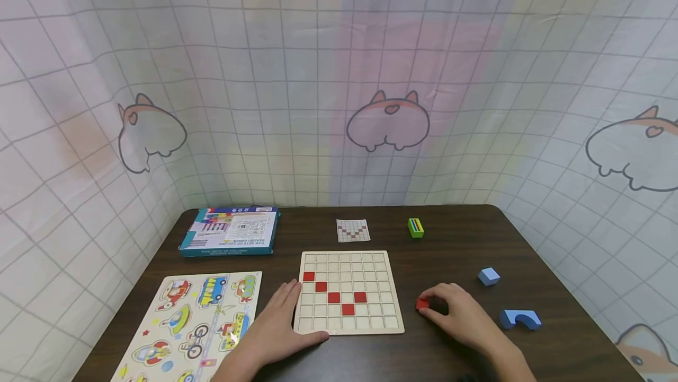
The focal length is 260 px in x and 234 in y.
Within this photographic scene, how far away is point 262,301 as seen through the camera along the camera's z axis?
58.1cm

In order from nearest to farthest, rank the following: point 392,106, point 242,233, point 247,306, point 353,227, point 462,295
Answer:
point 462,295
point 247,306
point 392,106
point 242,233
point 353,227

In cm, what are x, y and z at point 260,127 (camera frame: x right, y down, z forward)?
(-20.1, -18.0, 66.8)

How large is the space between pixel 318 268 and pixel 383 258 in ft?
0.551

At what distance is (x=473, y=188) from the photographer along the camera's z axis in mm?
854

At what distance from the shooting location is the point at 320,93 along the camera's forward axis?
24.26 inches

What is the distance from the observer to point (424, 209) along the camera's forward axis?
881 millimetres

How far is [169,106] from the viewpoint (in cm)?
61.4

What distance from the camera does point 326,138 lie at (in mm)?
696

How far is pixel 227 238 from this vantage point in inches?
27.39

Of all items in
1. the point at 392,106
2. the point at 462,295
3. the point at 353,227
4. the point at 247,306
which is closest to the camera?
the point at 462,295

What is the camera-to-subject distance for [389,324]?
21.43 inches

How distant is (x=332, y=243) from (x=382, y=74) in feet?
1.597

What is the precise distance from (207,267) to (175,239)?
0.486 feet

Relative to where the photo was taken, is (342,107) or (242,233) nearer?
(342,107)

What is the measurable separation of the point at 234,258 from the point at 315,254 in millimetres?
213

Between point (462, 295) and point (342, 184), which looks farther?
point (342, 184)

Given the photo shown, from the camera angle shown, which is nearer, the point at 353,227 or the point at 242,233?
the point at 242,233

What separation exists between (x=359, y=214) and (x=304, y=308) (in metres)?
0.359

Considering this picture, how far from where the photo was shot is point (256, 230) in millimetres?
718

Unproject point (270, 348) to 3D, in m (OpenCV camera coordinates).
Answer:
(-0.117, 0.291, 0.440)

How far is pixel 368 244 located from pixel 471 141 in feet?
1.392

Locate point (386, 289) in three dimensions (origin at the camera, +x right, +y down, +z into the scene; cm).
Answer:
(10.7, 25.0, 60.7)
